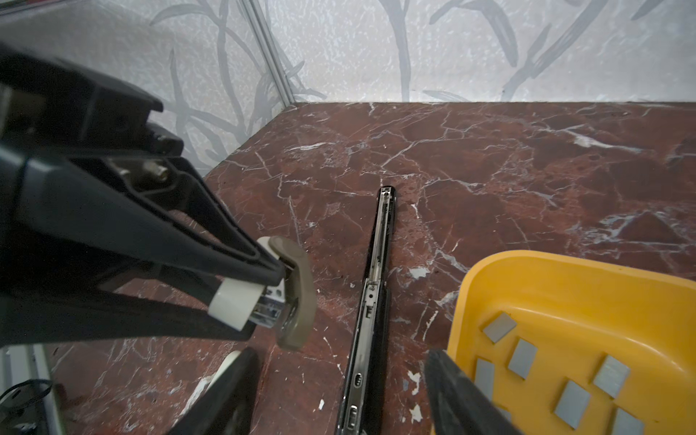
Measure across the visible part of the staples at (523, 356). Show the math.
Actual size ≈ 2.6 cm
Endpoints: (516, 374), (529, 343)
Size in the image = sqrt((529 - 516)^2 + (374 - 343)^2) = 34 px
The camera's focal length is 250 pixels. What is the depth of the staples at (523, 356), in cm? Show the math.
Distance = focal length * actual size / size in the image = 250 * 2.6 / 34 = 19.1 cm
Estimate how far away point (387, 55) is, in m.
0.547
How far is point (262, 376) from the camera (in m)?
0.253
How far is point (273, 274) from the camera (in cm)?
10.6
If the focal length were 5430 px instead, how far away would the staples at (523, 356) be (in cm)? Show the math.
Distance = focal length * actual size / size in the image = 5430 * 2.6 / 34 = 415.2 cm
